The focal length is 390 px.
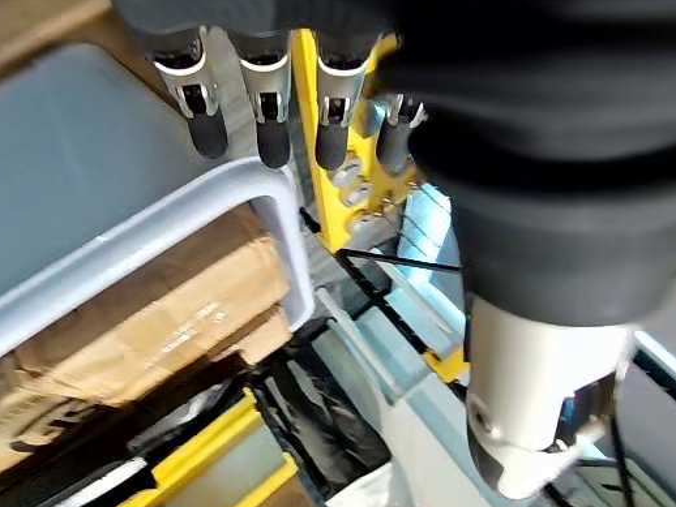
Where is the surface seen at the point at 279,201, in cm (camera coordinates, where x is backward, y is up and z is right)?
(-29.7, 3.9, -4.4)

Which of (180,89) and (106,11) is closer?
(180,89)

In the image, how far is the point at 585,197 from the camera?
2.40 inches

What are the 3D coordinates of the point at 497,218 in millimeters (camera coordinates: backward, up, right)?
(-71, 6, 28)

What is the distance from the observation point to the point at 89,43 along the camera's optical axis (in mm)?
401

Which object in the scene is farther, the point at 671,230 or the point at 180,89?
the point at 180,89

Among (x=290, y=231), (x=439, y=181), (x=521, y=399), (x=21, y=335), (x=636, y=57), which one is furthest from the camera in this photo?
(x=290, y=231)

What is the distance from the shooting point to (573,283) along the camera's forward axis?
73 millimetres

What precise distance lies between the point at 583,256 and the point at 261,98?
0.345 feet

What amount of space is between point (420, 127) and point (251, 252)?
25.5cm

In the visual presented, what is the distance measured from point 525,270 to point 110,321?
300 millimetres

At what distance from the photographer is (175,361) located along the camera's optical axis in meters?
0.376

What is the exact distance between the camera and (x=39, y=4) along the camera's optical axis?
401 millimetres

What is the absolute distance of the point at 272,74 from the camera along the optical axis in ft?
0.397

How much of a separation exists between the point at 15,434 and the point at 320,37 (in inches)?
14.73

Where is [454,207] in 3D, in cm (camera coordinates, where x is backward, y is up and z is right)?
(-7.9, 0.9, 2.3)

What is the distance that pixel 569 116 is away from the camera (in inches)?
2.19

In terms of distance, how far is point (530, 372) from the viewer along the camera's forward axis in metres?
0.094

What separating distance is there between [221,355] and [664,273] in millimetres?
426

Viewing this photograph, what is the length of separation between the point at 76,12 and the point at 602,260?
1.675 ft

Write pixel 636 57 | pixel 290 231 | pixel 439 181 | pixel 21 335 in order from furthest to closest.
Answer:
pixel 290 231 > pixel 21 335 > pixel 439 181 > pixel 636 57

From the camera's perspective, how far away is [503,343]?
0.094 meters

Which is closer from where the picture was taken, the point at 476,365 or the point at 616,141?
the point at 616,141
